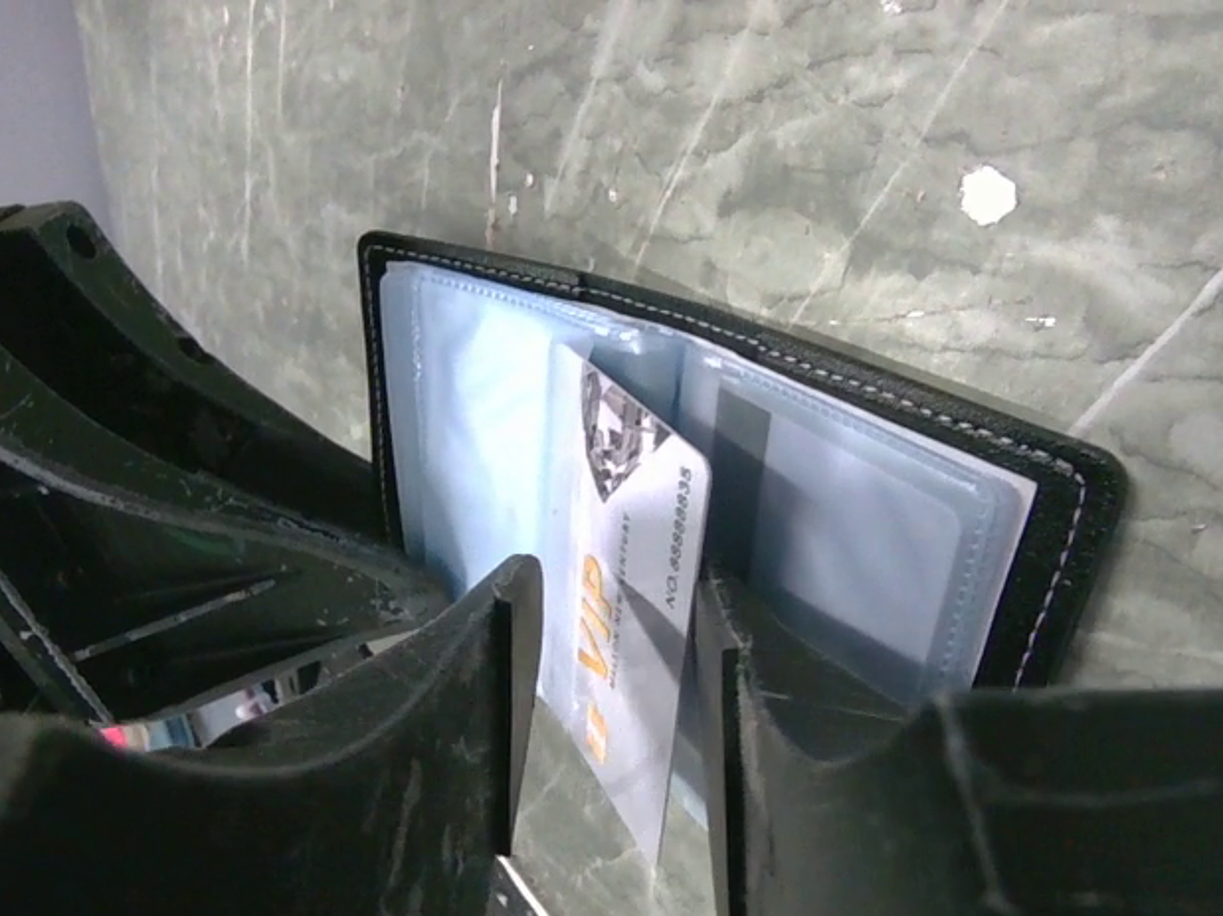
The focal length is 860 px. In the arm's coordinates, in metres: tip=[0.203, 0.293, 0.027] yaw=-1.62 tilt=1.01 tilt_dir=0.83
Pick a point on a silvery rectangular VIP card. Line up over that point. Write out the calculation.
Silvery rectangular VIP card: at (638, 469)
Where the gripper would land: (627, 575)
Error right in the picture ≈ 0.005 m
Error up in the picture ≈ 0.020 m
Picture right, in the arm's axes = (cos(yaw), sin(yaw)) = (cos(-1.62), sin(-1.62)) = (-0.049, -0.999)
Picture up, in the arm's axes = (-sin(yaw), cos(yaw)) = (0.999, -0.049)
Move = error right × picture right + error up × picture up = 0.005 × (-0.049, -0.999) + 0.020 × (0.999, -0.049) = (0.020, -0.006) m
New position = tip + move = (0.203, 0.293) + (0.020, -0.006) = (0.223, 0.287) m
Length of the move = √(0.020² + (-0.006)²) = 0.021 m
Lined up before the move (within 0.02 m)? 0.021 ≥ 0.02, so no
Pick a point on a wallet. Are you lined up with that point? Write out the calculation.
Wallet: at (911, 519)
Where the gripper would land: (627, 575)
Error right in the picture ≈ 0.049 m
Error up in the picture ≈ 0.021 m
Picture right, in the arm's axes = (cos(yaw), sin(yaw)) = (cos(-1.62), sin(-1.62)) = (-0.049, -0.999)
Picture up, in the arm's axes = (-sin(yaw), cos(yaw)) = (0.999, -0.049)
Move = error right × picture right + error up × picture up = 0.049 × (-0.049, -0.999) + 0.021 × (0.999, -0.049) = (0.019, -0.050) m
New position = tip + move = (0.203, 0.293) + (0.019, -0.050) = (0.222, 0.243) m
Length of the move = √(0.019² + (-0.050)²) = 0.053 m
Lined up (within 0.02 m)? 0.053 ≥ 0.02, so no
